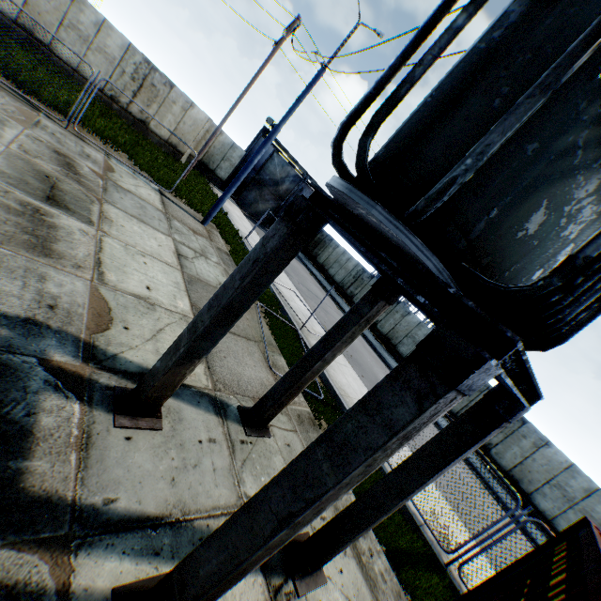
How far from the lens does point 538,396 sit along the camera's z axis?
10.1ft

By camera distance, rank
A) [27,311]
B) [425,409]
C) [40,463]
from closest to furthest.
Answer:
[425,409]
[40,463]
[27,311]

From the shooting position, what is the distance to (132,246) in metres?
7.30

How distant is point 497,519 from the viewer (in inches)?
244

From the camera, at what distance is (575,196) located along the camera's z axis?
7.96 feet

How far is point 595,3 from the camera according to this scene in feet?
5.69

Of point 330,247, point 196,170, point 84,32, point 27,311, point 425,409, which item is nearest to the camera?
point 425,409

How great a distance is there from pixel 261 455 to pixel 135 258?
514 cm

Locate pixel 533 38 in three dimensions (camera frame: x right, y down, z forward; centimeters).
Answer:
(141, -159, 182)

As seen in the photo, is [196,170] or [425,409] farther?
[196,170]

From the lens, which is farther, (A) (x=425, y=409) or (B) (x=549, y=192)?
(B) (x=549, y=192)

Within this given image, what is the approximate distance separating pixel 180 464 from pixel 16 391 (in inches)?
78.2

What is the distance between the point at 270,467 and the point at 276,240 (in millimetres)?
3839

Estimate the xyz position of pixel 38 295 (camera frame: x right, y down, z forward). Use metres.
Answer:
(-3.73, -0.07, 4.29)

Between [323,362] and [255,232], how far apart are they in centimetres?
1797

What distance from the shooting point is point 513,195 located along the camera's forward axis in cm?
207

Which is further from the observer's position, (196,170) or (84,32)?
(196,170)

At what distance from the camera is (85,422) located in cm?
344

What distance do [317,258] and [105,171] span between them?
78.2ft

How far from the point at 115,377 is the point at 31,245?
2.81 m

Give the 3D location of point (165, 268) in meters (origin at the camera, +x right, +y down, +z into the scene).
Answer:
(-3.43, -0.83, 7.66)

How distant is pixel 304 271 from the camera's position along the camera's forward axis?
997 inches

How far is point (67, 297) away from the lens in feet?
15.2
